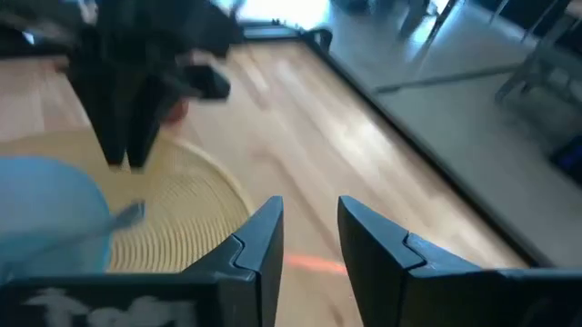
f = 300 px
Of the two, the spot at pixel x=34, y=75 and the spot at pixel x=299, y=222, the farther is the spot at pixel x=34, y=75.
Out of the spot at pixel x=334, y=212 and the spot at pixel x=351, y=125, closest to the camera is the spot at pixel x=334, y=212.
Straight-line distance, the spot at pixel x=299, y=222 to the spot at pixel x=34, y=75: 16.8 in.
